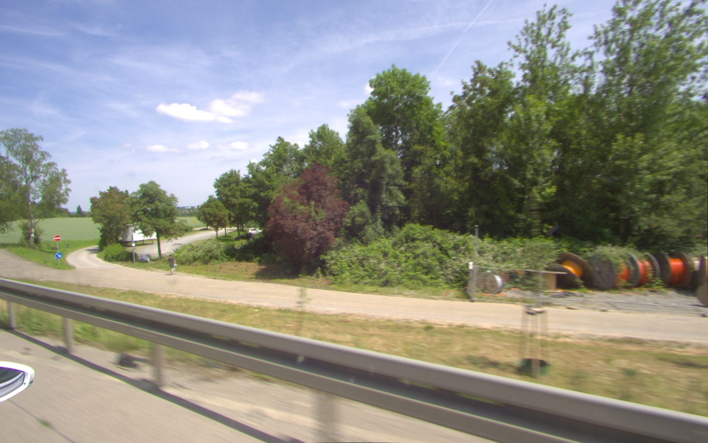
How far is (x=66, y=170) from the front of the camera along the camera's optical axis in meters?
51.5

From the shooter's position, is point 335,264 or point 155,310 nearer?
point 155,310

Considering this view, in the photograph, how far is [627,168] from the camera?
27391 mm

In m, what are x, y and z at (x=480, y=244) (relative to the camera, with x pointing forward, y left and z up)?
(27.46, -9.54, -1.21)

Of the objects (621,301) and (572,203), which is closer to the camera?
(621,301)

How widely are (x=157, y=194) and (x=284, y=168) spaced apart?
18035mm

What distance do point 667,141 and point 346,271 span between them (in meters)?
24.6

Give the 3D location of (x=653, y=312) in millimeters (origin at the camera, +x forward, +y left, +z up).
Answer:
(18095, -14957, -4026)

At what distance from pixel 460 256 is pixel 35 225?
186ft

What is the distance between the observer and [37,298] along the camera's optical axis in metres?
4.74

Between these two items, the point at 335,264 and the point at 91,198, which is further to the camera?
the point at 91,198

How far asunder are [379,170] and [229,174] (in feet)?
138

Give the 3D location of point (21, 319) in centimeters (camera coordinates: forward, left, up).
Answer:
(570, 525, -137)

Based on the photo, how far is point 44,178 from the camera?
50289 millimetres

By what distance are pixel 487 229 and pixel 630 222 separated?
9849mm

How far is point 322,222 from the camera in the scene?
29484 millimetres

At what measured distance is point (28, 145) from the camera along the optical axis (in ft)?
155

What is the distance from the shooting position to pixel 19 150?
46567mm

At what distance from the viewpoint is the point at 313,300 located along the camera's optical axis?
21.4m

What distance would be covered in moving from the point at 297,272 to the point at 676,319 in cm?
2465

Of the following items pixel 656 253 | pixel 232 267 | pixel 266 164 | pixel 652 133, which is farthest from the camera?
pixel 266 164

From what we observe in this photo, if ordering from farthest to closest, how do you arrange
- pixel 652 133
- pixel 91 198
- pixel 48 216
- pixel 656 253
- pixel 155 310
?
pixel 91 198
pixel 48 216
pixel 652 133
pixel 656 253
pixel 155 310

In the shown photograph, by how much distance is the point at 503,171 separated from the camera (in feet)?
95.8
